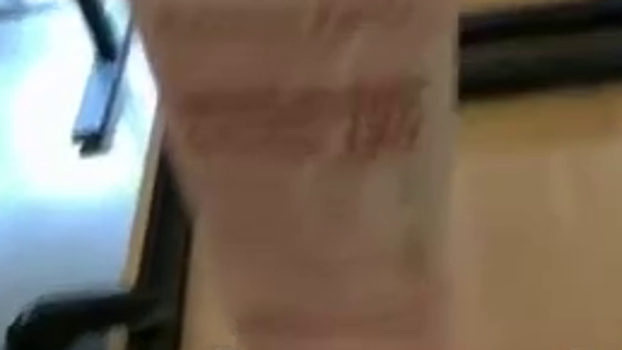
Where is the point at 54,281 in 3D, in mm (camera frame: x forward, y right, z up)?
(1619, -533, -222)

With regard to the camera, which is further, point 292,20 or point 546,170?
point 546,170

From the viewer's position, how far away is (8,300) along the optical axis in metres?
1.600

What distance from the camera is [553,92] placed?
46.2 centimetres

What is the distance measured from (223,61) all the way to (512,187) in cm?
31.5

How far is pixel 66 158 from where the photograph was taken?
6.337 ft

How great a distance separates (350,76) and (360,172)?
0.019 meters

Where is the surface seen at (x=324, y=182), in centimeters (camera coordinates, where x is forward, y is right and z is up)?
(13.5, 0.2, -0.1)

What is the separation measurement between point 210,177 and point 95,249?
1.607 m

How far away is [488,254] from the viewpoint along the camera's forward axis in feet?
1.246

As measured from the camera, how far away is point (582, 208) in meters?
0.392

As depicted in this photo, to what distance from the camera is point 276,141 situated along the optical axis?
0.131m

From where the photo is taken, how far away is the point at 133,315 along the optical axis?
354mm

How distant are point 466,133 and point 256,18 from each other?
345 millimetres

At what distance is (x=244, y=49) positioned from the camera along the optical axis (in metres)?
0.119

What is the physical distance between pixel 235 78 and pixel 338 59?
1.7 cm

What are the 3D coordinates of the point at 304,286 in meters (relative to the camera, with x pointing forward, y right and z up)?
(0.155, -0.001, -0.022)

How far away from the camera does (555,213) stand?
1.286ft

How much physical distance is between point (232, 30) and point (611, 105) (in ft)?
1.237
